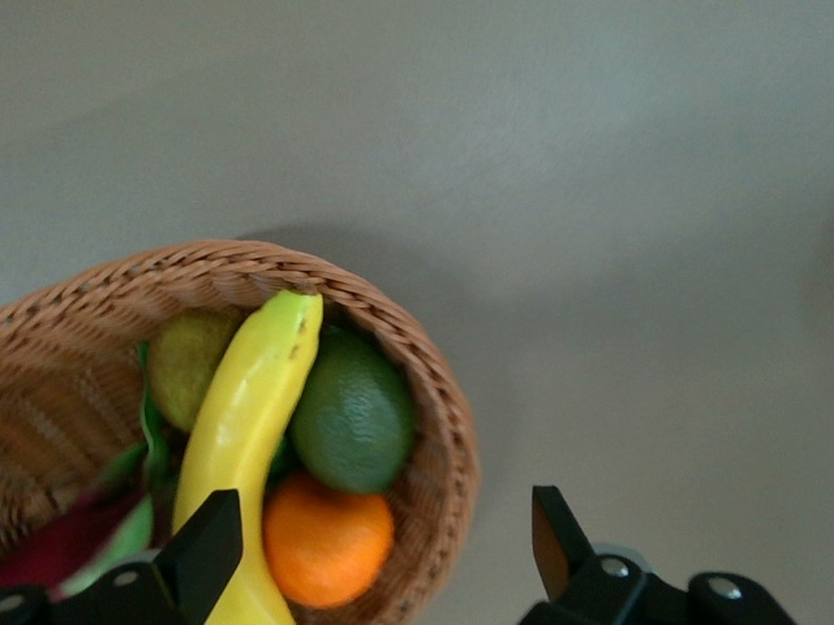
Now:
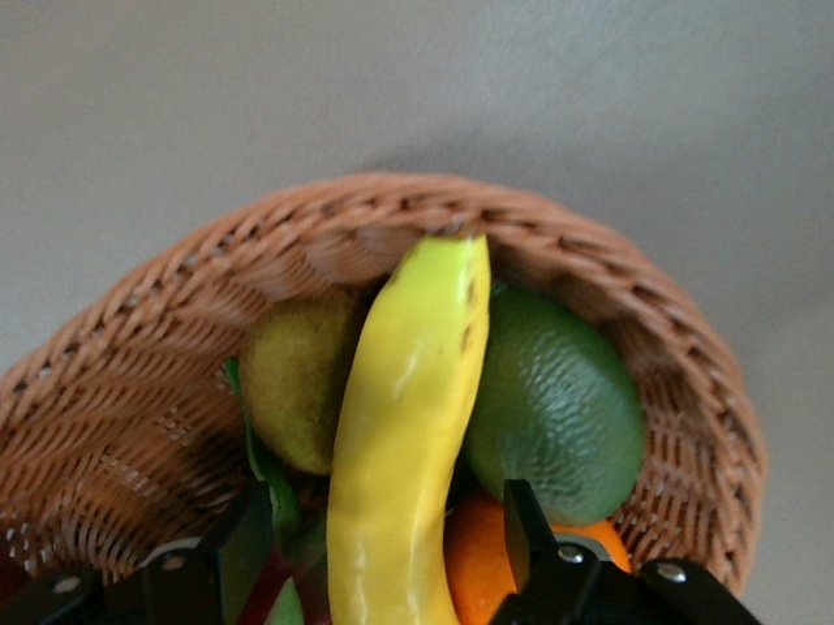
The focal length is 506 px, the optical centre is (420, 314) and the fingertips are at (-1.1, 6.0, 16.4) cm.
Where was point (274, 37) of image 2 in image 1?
[228, 131]
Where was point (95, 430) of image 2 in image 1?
[23, 374]
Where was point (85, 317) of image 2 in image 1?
[50, 290]
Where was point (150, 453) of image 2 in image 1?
[59, 402]
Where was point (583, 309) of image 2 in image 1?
[385, 353]
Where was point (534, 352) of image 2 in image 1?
[344, 372]
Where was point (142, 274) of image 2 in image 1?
[98, 271]
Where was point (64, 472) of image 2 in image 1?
out of view
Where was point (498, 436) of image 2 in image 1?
[311, 419]
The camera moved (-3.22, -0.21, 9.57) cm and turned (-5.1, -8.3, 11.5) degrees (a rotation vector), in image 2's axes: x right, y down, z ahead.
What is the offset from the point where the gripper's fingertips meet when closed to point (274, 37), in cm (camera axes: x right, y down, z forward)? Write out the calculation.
Match in image 1: (228, 131)
Lens distortion: small
Without the rotation = (228, 131) rotated by (5.1, 8.3, -11.5) degrees = (267, 124)
Disparity in y = 124 - 37 = 87 px
Pixels from centre = 124 - 314 = -190 px
Depth = (focal length * move down - pixels from centre * move ahead) / disparity = (506 * (-0.21) - (-190) * 9.57) / 87 = (-106.26 - (-1818.3)) / 87 = 1712.04 / 87 = 19.7 cm
Right of the camera = (x - centre x) * depth / focal length = (274 - 420) * 19.7 / 506 = -5.7 cm
Down from the camera = (y - centre y) * depth / focal length = (37 - 314) * 19.7 / 506 = -10.8 cm
Offset = (right, down, depth) - fingertips = (-5.7, -10.8, 19.7) - (-1.1, 6.0, 16.4) = (-4.6, -16.8, 3.3) cm
Between the fingers? no
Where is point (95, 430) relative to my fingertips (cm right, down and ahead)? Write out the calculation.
Match in image 1: (23, 374)
Lens distortion: small
Without the rotation = (23, 374) rotated by (5.1, 8.3, -11.5) degrees = (146, 388)
Disparity in x = 146 - 95 = 51 px
Pixels from centre = 146 - 420 = -274 px
Depth = (focal length * move right - pixels from centre * move ahead) / disparity = (506 * (-3.22) - (-274) * 9.57) / 51 = (-1629.32 - (-2622.18)) / 51 = 992.86 / 51 = 19.5 cm
Right of the camera = (x - centre x) * depth / focal length = (95 - 420) * 19.5 / 506 = -12.5 cm
Down from the camera = (y - centre y) * depth / focal length = (430 - 314) * 19.5 / 506 = 4.5 cm
Offset = (right, down, depth) - fingertips = (-12.5, 4.5, 19.5) - (-1.1, 6.0, 16.4) = (-11.4, -1.5, 3.1) cm
Between the fingers? no
